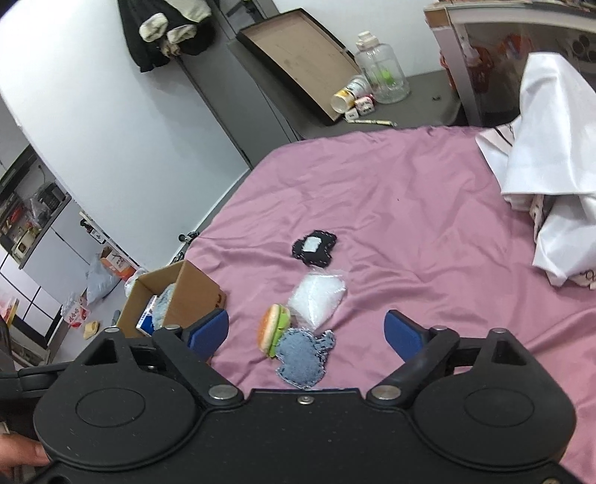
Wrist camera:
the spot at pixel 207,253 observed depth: 20.8 in.
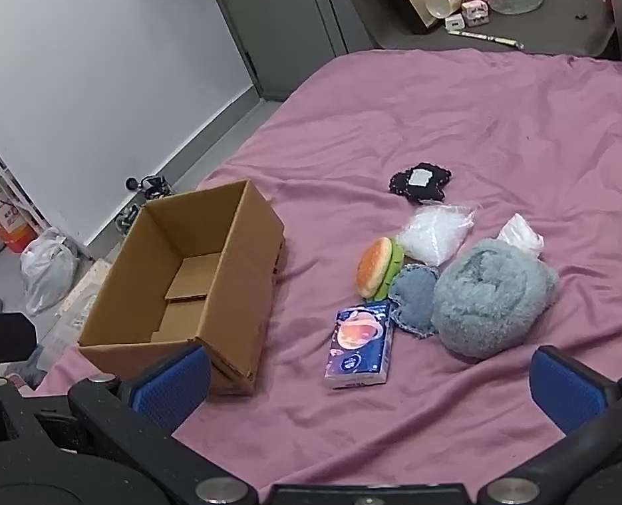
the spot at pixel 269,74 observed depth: 72.3 in.
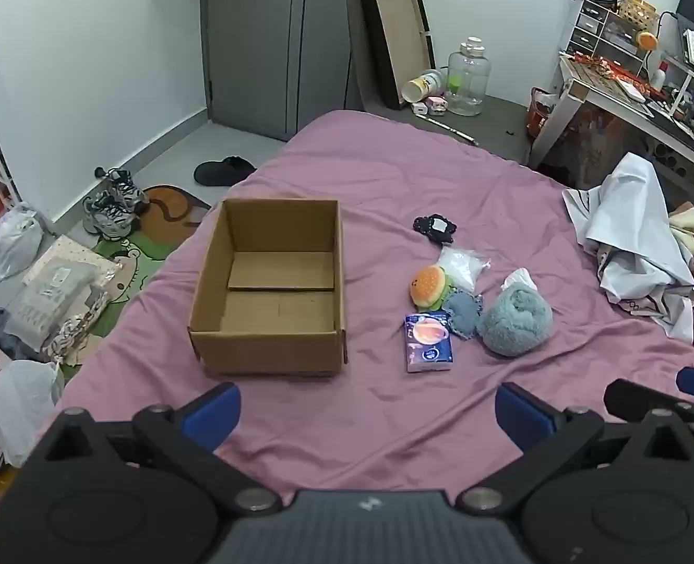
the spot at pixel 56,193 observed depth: 43.1 in.
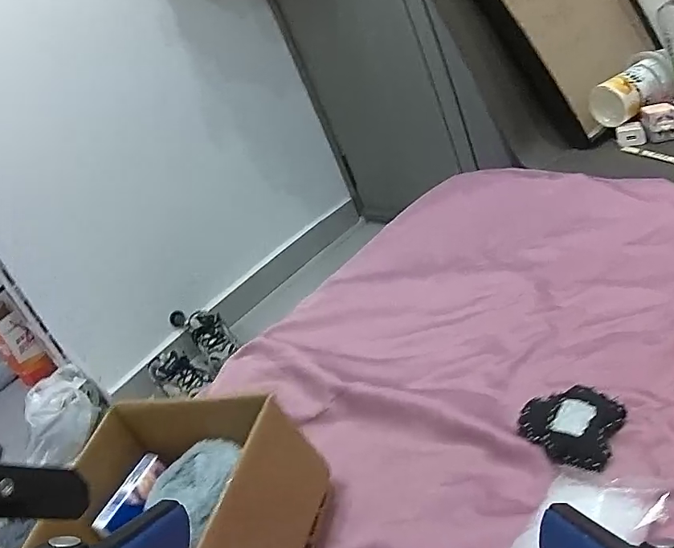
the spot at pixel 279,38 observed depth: 62.8 in.
